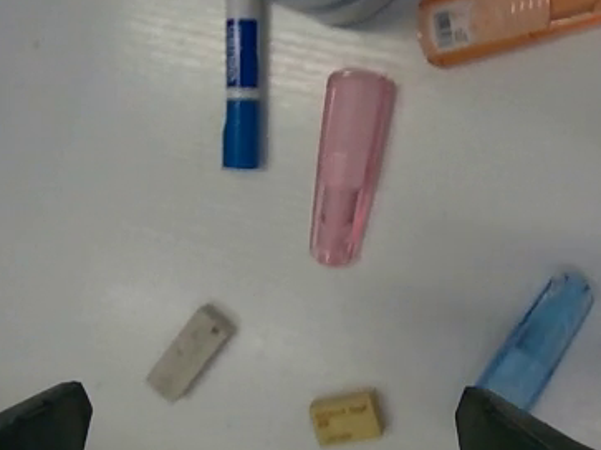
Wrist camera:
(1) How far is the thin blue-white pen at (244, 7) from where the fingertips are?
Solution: 196mm
